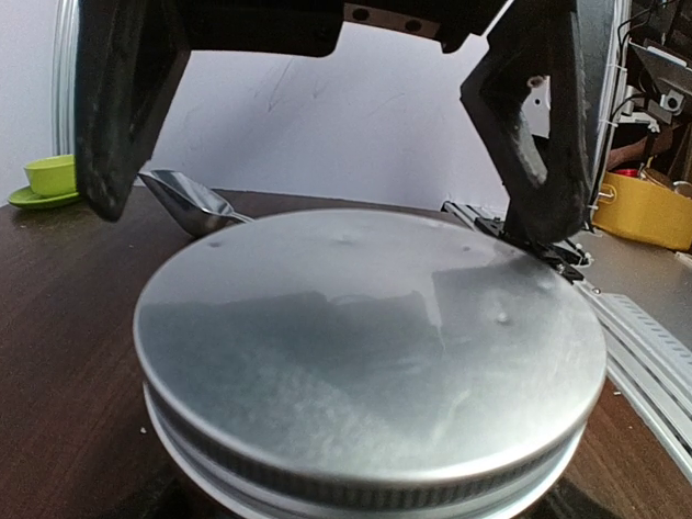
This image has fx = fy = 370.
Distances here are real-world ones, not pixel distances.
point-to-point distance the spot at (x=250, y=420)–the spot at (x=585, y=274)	455 mm.
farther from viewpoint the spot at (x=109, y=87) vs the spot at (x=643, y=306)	The spot at (x=643, y=306).
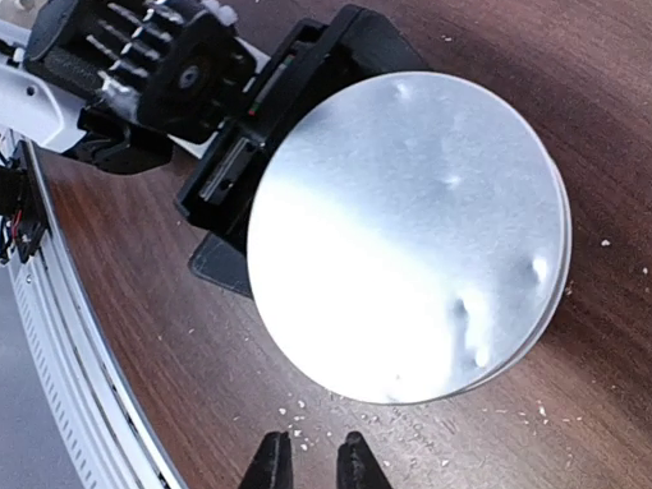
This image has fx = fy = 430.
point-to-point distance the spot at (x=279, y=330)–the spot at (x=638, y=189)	158 mm.
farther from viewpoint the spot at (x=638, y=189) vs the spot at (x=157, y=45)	The spot at (x=638, y=189).
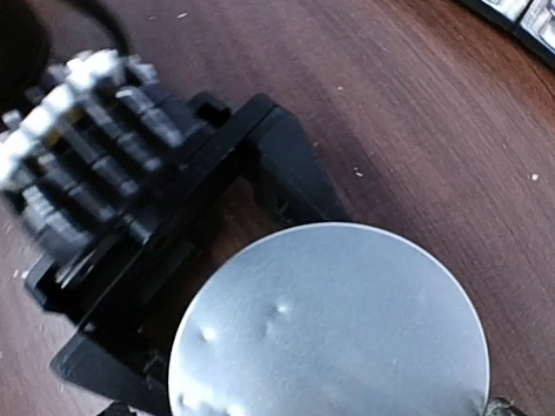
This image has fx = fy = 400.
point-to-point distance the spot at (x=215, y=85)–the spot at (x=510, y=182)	185 mm.
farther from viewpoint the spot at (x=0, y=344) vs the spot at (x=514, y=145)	The spot at (x=514, y=145).
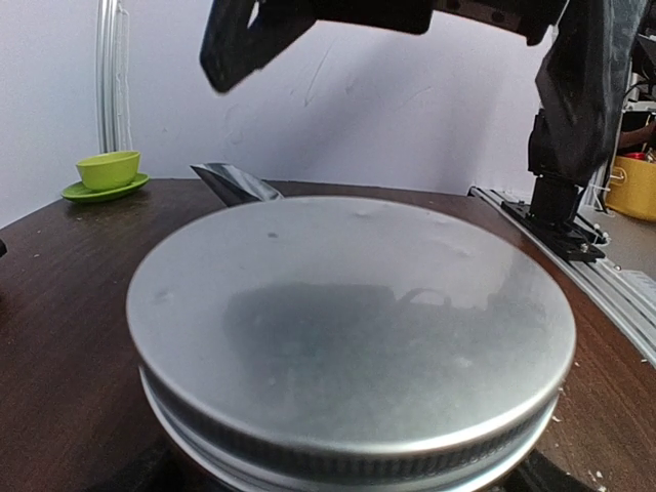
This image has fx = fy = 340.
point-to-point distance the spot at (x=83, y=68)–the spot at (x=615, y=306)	858 mm.
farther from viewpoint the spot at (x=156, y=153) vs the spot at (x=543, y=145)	The spot at (x=156, y=153).
